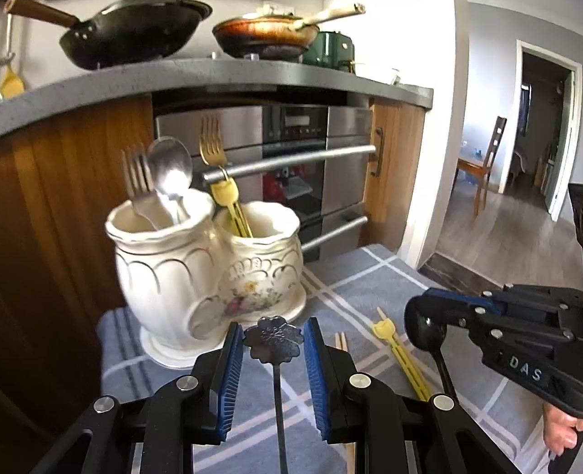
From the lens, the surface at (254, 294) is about 25 centimetres away.
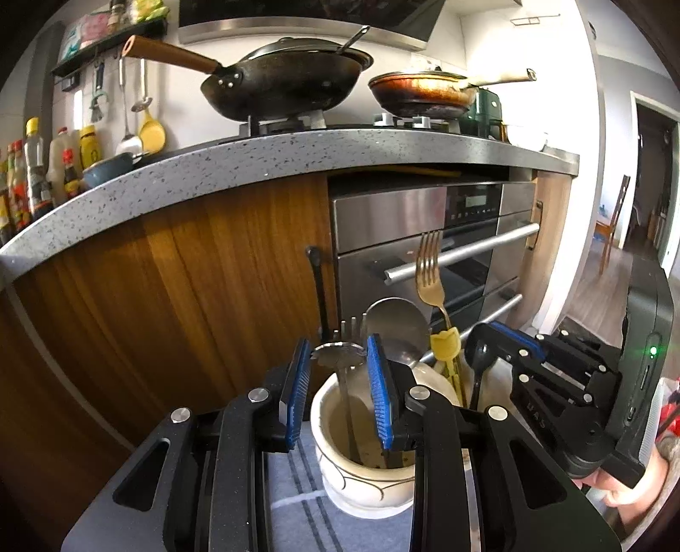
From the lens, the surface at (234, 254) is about 28 centimetres away.
